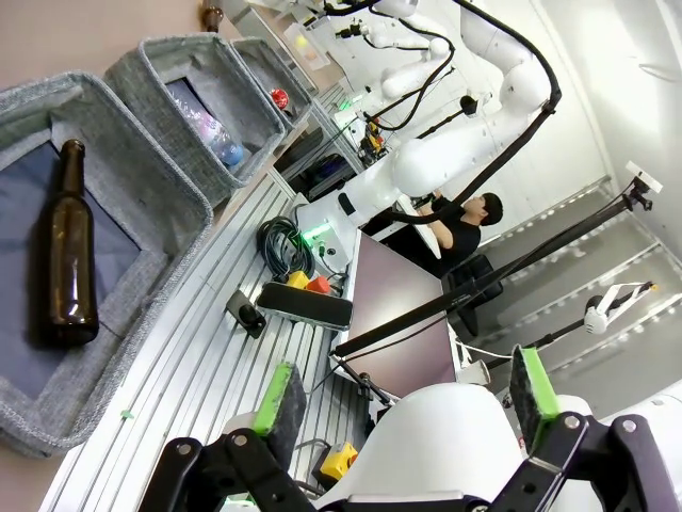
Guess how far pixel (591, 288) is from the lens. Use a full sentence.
Pixel (591, 288) appears at a camera distance of 2.713 meters.

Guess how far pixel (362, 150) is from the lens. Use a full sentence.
Pixel (362, 150) appears at a camera distance of 2.043 meters.

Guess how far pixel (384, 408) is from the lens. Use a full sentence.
Pixel (384, 408) appears at a camera distance of 0.795 meters.

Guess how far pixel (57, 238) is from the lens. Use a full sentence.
Pixel (57, 238) appears at a camera distance of 0.244 meters.

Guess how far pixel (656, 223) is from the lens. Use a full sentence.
Pixel (656, 223) appears at a camera distance of 2.566 meters.

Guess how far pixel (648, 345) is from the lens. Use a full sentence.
Pixel (648, 345) appears at a camera distance of 2.075 meters.

